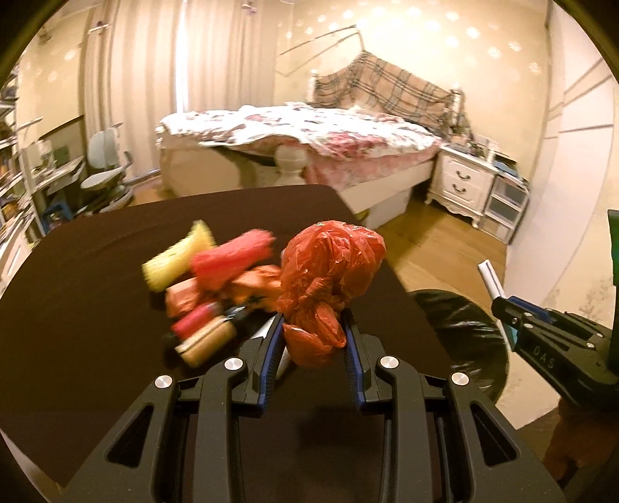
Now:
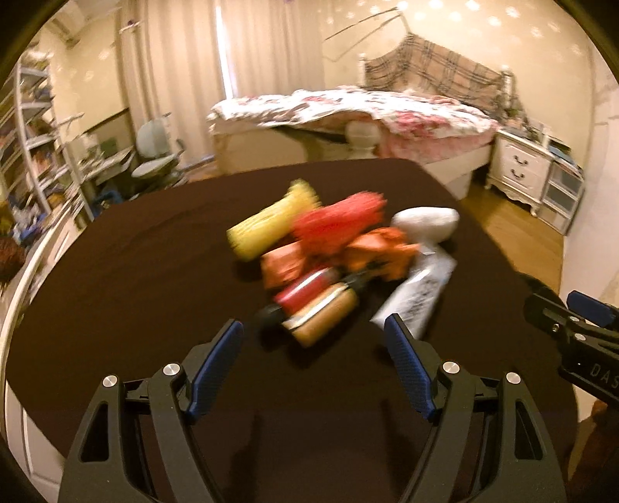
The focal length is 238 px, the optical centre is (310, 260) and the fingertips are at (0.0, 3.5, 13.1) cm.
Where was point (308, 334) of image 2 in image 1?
[193, 357]
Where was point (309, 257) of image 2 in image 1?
[203, 291]
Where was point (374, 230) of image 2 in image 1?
[257, 267]
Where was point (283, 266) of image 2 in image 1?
[181, 299]
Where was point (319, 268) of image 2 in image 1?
[211, 301]
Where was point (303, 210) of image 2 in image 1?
[199, 249]
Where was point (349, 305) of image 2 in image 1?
[228, 335]
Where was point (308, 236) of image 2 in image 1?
[199, 274]
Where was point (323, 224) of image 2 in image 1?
[209, 265]
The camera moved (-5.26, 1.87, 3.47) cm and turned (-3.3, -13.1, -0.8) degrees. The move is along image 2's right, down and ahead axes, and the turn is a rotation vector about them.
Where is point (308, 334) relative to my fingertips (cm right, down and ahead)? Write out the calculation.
Same point in image 1: (193, 357)
Lens distortion: too large to triangulate
Depth by eye ≈ 14.5 cm
Right of the camera ≈ -0.2 cm
Down from the camera ≈ 4.7 cm
Offset = (right, down, depth) - fingertips = (-0.2, 4.7, 14.5) - (0.0, 3.5, 13.1) = (-0.2, 1.2, 1.4) cm
Is that point where the fingertips would close? maybe
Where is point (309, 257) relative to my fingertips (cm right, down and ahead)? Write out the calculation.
Same point in image 1: (203, 291)
Lens distortion: too large to triangulate
Depth by eye ≈ 19.4 cm
Right of the camera = (x - centre x) × depth / focal length = (309 - 310) × 19.4 / 238 = -0.1 cm
Down from the camera = (y - centre y) × depth / focal length = (257 - 260) × 19.4 / 238 = -0.2 cm
Offset = (right, down, depth) - fingertips = (-0.1, -0.2, 19.4) - (0.0, 3.5, 13.1) = (-0.1, -3.7, 6.3) cm
Is that point where the fingertips would close? no
